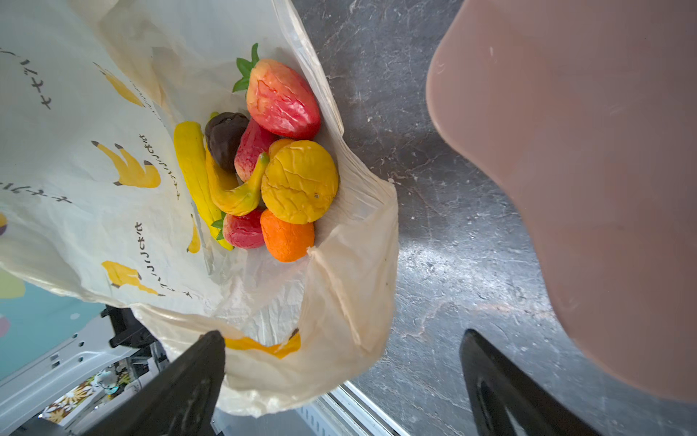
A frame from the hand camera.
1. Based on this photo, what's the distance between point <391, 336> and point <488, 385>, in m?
0.152 m
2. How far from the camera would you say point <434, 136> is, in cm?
16.6 cm
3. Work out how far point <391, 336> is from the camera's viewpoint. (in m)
0.220 m
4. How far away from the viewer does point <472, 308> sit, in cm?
17.0 cm
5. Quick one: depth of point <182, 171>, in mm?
290 mm
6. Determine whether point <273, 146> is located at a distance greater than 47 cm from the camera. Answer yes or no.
no
